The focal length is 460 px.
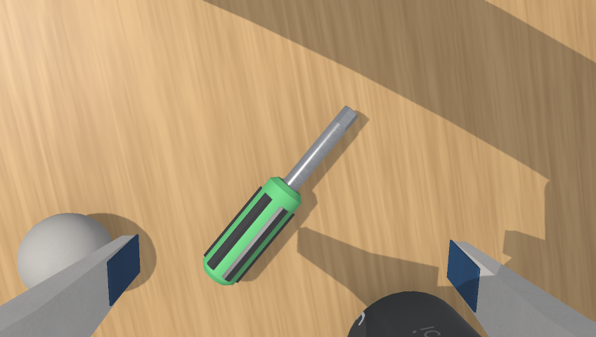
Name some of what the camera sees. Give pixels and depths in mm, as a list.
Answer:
- screwdriver (268,210): 230 mm
- ball (57,246): 206 mm

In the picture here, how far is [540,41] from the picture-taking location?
25.5cm

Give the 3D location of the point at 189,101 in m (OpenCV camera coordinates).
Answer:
(-0.058, -0.036, 0.242)

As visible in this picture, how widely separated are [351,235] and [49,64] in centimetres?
18.4

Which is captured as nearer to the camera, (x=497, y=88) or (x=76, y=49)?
(x=76, y=49)

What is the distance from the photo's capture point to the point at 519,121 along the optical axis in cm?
25.9

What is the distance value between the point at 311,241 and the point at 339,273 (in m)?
0.026

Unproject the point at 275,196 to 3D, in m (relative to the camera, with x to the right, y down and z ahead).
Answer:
(-0.011, 0.014, 0.230)

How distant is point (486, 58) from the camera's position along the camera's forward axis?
0.253 m

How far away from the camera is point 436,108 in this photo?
0.833 ft

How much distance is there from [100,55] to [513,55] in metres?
0.223

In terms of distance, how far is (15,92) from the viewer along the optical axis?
23.3 centimetres

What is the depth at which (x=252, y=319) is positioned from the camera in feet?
0.852

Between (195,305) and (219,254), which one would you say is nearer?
(219,254)

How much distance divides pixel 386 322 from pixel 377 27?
156 millimetres

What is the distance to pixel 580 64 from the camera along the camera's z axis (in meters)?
0.258

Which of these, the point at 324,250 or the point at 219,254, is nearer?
the point at 219,254

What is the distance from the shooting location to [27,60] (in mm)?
232
